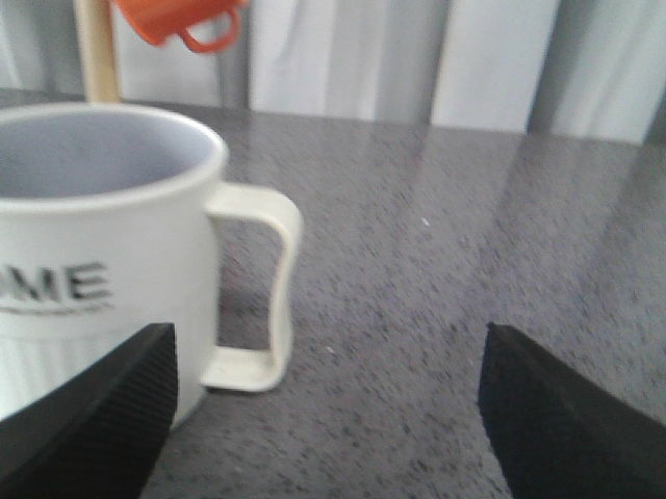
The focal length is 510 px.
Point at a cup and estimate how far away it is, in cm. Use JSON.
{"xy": [158, 20], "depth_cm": 32.1}
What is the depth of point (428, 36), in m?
0.491
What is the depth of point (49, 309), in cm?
13.4
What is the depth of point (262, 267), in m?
0.276
